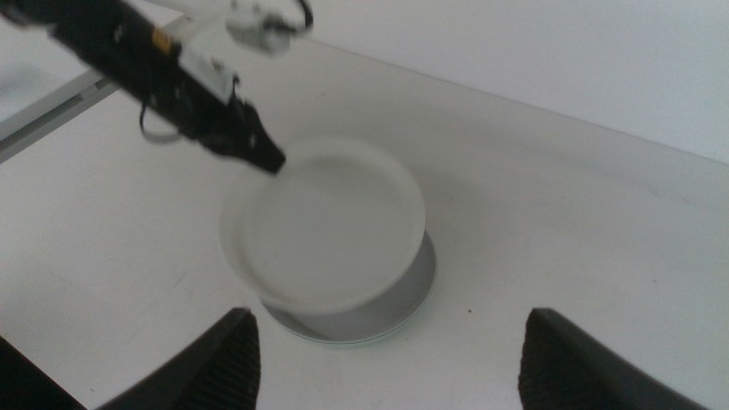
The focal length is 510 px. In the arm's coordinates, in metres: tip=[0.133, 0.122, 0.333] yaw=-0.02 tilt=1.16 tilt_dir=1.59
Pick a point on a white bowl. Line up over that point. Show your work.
White bowl: at (330, 228)
Going straight down, the gripper lands: below the image
Offset right in the image ≈ -0.061 m
Offset up in the image ≈ 0.275 m
Image right, in the arm's axes = (cos(yaw), sin(yaw)) = (cos(-0.02), sin(-0.02)) = (1.000, -0.020)
Image up, in the arm's axes = (-sin(yaw), cos(yaw)) = (0.020, 1.000)
Move = offset right × image right + offset up × image up = -0.061 × (1.000, -0.020) + 0.275 × (0.020, 1.000) = (-0.056, 0.276) m
Goal = tip + move = (0.133, 0.122) + (-0.056, 0.276) = (0.077, 0.398) m
Length of the move = √((-0.056)² + 0.276²) = 0.282 m
Already lined up (within 0.02 m)? 0.282 ≥ 0.02, so no
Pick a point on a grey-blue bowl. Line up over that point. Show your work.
Grey-blue bowl: at (416, 284)
Going straight down, the gripper lands: below the image
Offset right in the image ≈ 0.019 m
Offset up in the image ≈ 0.252 m
Image right, in the arm's axes = (cos(yaw), sin(yaw)) = (cos(-0.02), sin(-0.02)) = (1.000, -0.020)
Image up, in the arm's axes = (-sin(yaw), cos(yaw)) = (0.020, 1.000)
Move = offset right × image right + offset up × image up = 0.019 × (1.000, -0.020) + 0.252 × (0.020, 1.000) = (0.024, 0.252) m
Goal = tip + move = (0.133, 0.122) + (0.024, 0.252) = (0.157, 0.374) m
Length of the move = √(0.024² + 0.252²) = 0.253 m
Already lined up (within 0.02 m)? 0.253 ≥ 0.02, so no
